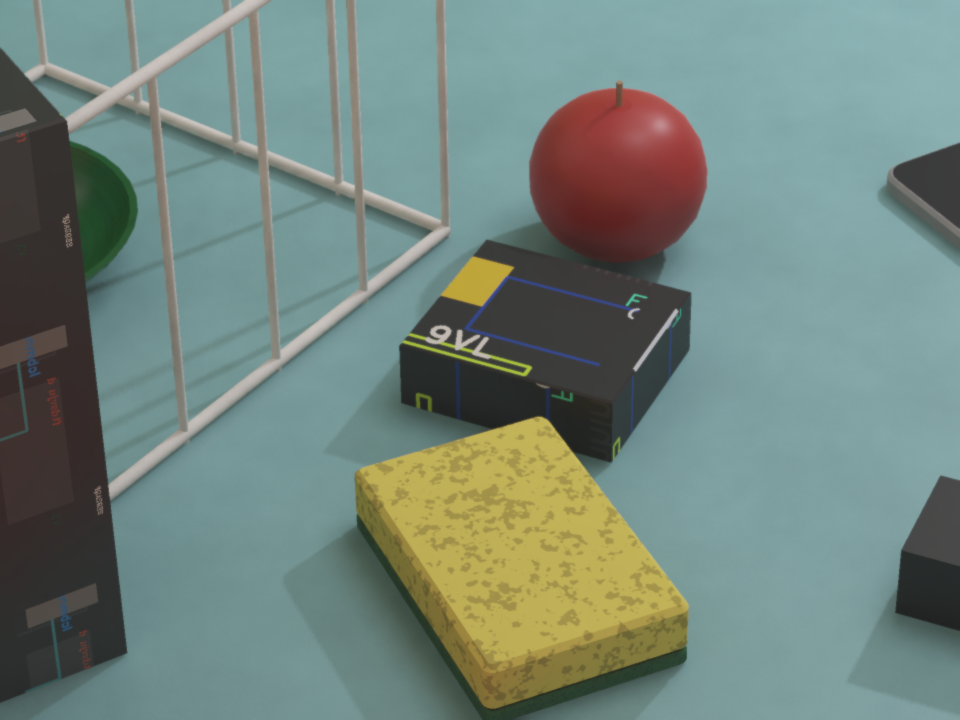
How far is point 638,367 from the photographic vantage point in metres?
1.06

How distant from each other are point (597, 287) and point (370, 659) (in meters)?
0.19

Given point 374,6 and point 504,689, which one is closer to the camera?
point 504,689

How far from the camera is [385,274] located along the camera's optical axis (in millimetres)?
1148

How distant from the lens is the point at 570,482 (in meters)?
1.01

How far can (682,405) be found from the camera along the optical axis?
1089mm

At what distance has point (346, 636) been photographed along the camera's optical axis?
992 mm

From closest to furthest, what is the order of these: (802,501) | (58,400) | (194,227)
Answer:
(58,400)
(802,501)
(194,227)

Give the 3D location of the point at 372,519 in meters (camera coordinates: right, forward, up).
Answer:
(-0.036, 1.016, -0.054)

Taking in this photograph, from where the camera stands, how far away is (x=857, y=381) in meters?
1.10

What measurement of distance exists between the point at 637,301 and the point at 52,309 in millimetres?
272

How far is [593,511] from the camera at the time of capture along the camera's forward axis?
3.290 ft

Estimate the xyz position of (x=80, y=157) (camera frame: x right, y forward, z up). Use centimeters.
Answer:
(-15.8, 118.8, 8.0)

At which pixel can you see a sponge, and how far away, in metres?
[520,569], 0.980 metres

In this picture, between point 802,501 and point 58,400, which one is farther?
point 802,501

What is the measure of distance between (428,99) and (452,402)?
0.716ft

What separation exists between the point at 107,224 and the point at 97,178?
0.03 meters

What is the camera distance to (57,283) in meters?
0.89
